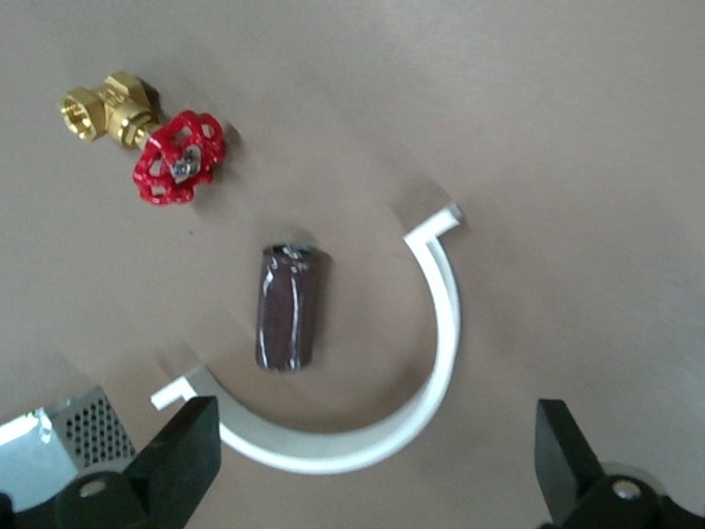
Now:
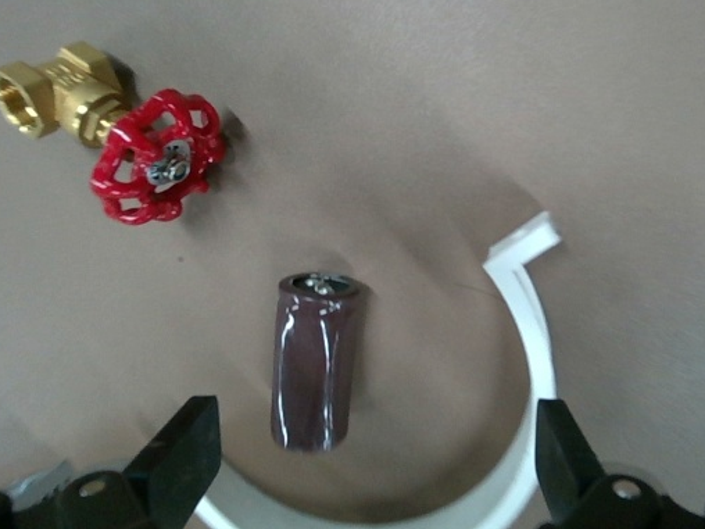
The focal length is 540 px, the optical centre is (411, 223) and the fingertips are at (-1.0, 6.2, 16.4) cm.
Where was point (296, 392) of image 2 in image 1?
[273, 330]
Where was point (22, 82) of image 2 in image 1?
[83, 102]
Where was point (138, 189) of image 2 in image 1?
[164, 180]
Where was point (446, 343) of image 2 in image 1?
[384, 297]
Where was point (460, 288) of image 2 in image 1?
[395, 257]
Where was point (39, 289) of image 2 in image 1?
[83, 254]
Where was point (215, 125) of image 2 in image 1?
[219, 135]
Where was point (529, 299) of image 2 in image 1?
[438, 263]
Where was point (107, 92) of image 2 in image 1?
[142, 110]
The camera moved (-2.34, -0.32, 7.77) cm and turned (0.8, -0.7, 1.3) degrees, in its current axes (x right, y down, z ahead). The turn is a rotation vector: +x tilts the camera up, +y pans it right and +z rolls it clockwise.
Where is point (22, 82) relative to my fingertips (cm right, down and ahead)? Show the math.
In image 1: (83, 102)
Lens distortion: small
With the camera's turn undone = (83, 102) rotated by (-0.8, 0.7, -1.3) degrees = (90, 118)
Shift in x = 90 - 22 = 68 px
Pixels from centre = 90 - 411 = -321 px
Depth = (focal length * move right - pixels from centre * move ahead) / shift = (540 * (-2.34) - (-321) * 7.77) / 68 = (-1263.6 - (-2494.17)) / 68 = 1230.57 / 68 = 18.1 cm
Right of the camera: about -13.2 cm
Down from the camera: about -4.8 cm
From the fingertips = (right, down, depth) - fingertips = (-13.2, -4.8, 18.1) - (-1.0, 6.2, 16.4) = (-12.2, -11.0, 1.7) cm
Between the fingers? no
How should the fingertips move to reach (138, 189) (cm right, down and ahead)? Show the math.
In image 1: (164, 180)
Lens distortion: small
With the camera's turn undone = (164, 180) rotated by (-0.8, 0.7, -1.3) degrees = (171, 193)
Shift in x = 171 - 138 = 33 px
Pixels from centre = 171 - 411 = -240 px
Depth = (focal length * move right - pixels from centre * move ahead) / shift = (540 * (-2.34) - (-240) * 7.77) / 33 = (-1263.6 - (-1864.8)) / 33 = 601.2 / 33 = 18.2 cm
Right of the camera = (x - centre x) * depth / focal length = (138 - 411) * 18.2 / 540 = -9.2 cm
Down from the camera = (y - centre y) * depth / focal length = (189 - 223) * 18.2 / 540 = -1.1 cm
From the fingertips = (right, down, depth) - fingertips = (-9.2, -1.1, 18.2) - (-1.0, 6.2, 16.4) = (-8.2, -7.3, 1.8) cm
Between the fingers? no
